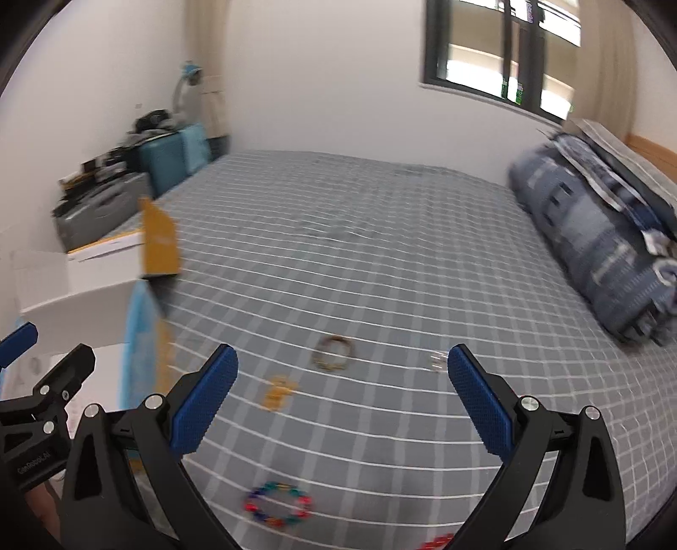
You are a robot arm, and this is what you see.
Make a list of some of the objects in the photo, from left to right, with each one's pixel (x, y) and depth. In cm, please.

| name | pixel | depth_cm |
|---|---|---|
| teal suitcase | [163, 157] | 83.5 |
| brown bracelet | [321, 349] | 36.8 |
| clear plastic hair clip | [438, 359] | 35.7 |

